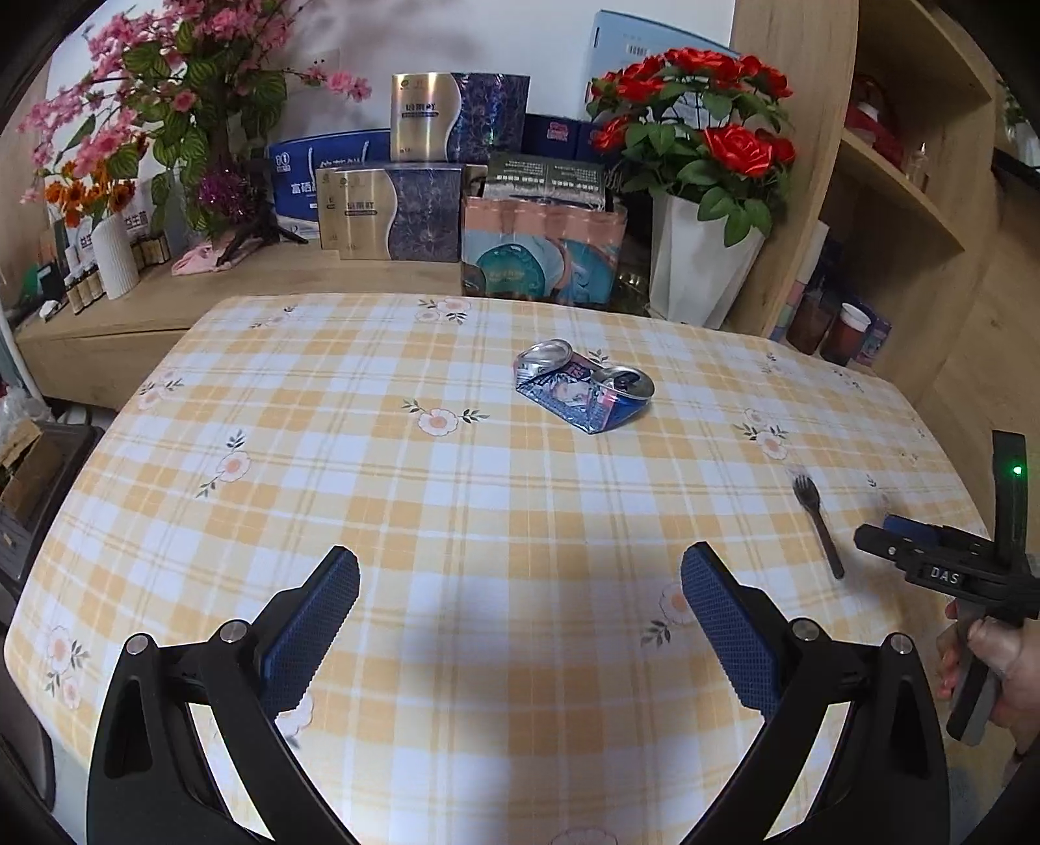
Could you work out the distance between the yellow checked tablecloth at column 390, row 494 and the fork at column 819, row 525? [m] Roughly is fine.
0.35 m.
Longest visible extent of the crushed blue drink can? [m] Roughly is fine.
0.12 m.
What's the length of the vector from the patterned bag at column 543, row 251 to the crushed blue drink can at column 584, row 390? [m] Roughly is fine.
0.21 m.
